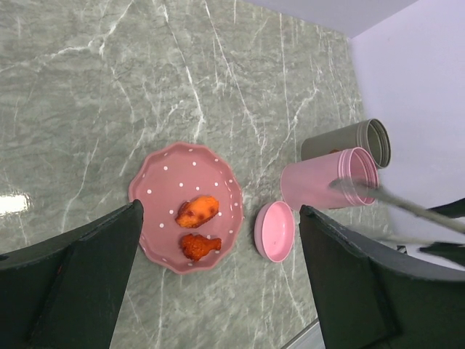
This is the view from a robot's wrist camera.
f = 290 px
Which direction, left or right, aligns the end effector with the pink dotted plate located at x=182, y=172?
left
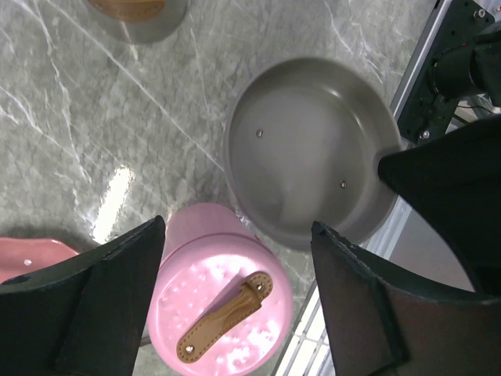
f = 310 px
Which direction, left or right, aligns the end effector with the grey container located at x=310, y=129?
right
